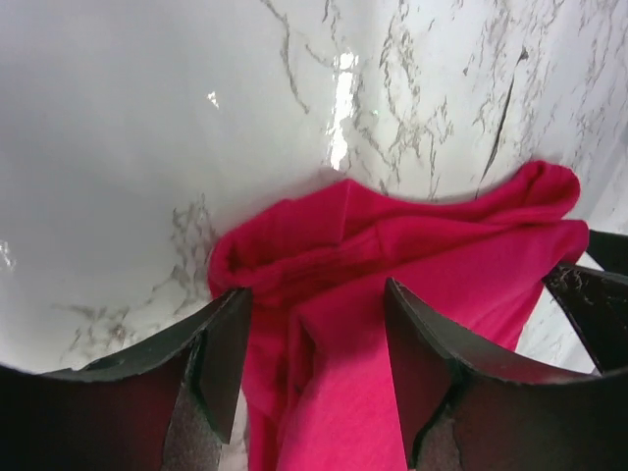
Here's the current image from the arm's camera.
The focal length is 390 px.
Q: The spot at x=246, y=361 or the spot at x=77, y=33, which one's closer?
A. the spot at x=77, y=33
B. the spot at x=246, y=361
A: A. the spot at x=77, y=33
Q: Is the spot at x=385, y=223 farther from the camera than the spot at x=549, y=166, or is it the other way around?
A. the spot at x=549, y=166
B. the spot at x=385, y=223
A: A. the spot at x=549, y=166
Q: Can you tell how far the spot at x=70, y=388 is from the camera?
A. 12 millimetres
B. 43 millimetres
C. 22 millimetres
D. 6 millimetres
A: B. 43 millimetres
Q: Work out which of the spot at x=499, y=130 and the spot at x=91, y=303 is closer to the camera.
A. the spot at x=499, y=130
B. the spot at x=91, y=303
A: B. the spot at x=91, y=303
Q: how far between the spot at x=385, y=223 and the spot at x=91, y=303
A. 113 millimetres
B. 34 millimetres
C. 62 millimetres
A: A. 113 millimetres
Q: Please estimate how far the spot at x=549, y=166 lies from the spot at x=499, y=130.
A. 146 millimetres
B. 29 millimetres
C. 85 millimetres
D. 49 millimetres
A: D. 49 millimetres
